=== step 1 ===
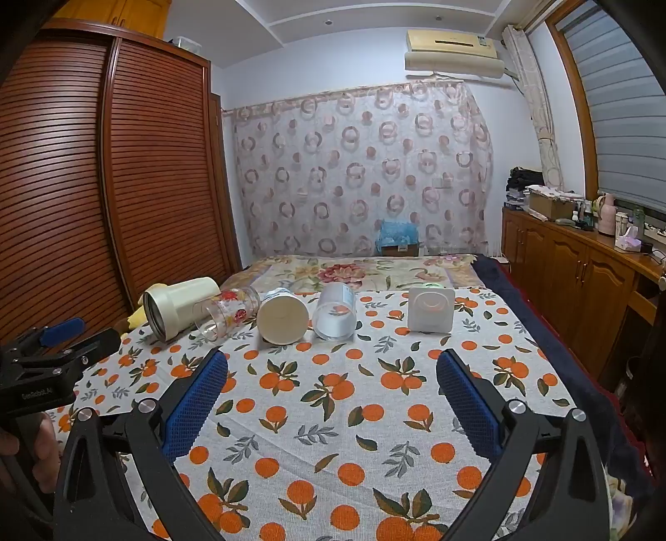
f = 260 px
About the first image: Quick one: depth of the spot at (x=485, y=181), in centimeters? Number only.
179
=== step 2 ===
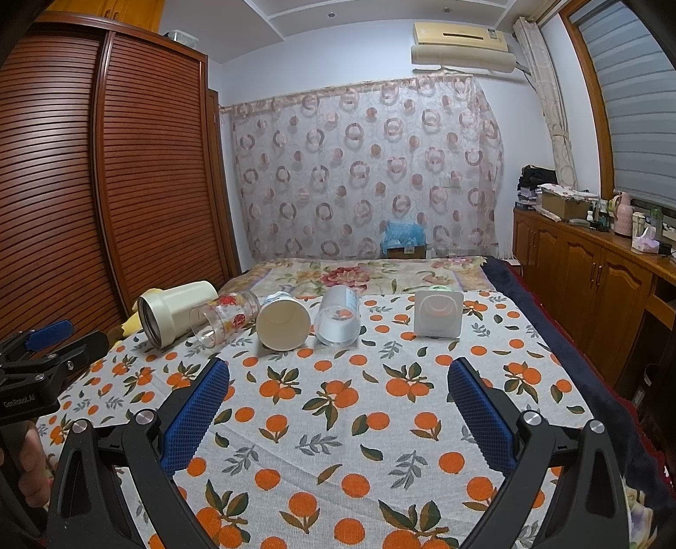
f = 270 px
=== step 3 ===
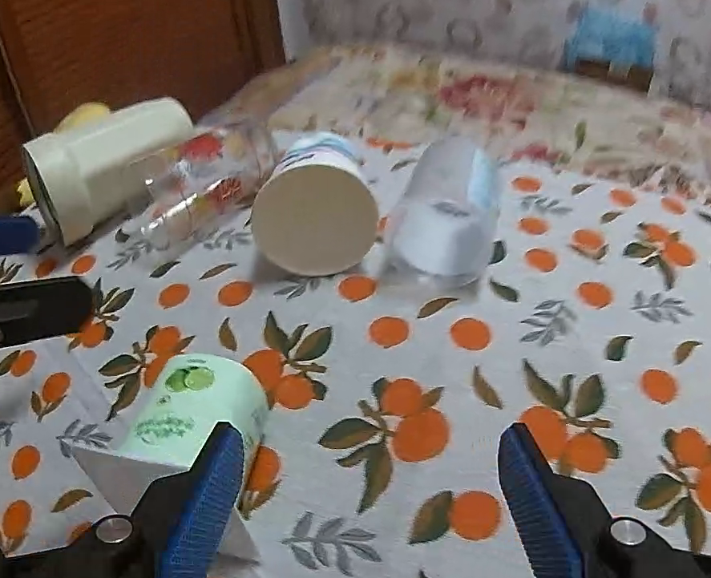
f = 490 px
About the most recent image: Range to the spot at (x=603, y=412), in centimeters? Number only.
20
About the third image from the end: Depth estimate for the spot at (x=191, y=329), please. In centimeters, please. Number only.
40
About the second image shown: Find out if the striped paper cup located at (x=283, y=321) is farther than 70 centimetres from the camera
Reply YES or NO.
NO.
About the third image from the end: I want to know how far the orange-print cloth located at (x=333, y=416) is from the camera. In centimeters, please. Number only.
22
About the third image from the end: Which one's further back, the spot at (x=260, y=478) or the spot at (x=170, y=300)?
spot at (x=170, y=300)
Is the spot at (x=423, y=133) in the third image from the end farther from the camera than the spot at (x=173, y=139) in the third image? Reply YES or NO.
YES.
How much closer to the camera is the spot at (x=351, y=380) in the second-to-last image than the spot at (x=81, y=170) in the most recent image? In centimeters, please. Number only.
4
